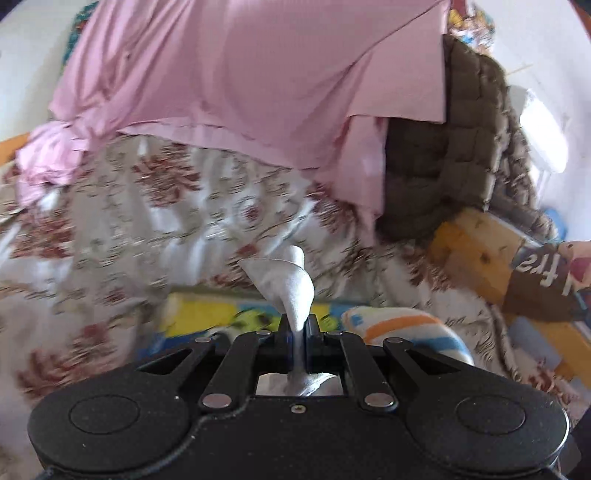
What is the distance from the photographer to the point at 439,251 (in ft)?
2.125

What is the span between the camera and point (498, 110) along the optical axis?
480mm

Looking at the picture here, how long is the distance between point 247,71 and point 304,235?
0.590 m

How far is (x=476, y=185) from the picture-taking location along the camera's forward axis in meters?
0.503

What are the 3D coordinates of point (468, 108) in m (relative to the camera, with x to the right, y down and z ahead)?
(0.418, -0.361, 0.516)

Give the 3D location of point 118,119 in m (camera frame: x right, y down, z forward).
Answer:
(-0.536, -0.401, 0.614)

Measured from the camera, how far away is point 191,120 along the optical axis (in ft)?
1.983

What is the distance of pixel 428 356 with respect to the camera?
0.081 metres

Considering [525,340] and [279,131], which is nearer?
[525,340]

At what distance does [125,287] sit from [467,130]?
77.2 centimetres

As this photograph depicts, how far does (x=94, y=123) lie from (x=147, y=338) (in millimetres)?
656

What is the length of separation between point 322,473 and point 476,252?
2.110 ft

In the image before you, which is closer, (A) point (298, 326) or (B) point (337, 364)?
(B) point (337, 364)

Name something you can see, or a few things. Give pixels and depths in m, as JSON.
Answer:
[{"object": "pink sheet", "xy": [240, 74], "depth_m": 0.717}, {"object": "brown quilted jacket", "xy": [450, 148], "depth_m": 0.566}, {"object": "bed", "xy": [110, 229], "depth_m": 0.389}]

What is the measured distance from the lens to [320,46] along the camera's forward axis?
2.400 ft

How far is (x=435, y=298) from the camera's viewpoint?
0.476 metres

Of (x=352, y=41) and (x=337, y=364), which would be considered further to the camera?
(x=352, y=41)

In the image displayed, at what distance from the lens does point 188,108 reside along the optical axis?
660mm
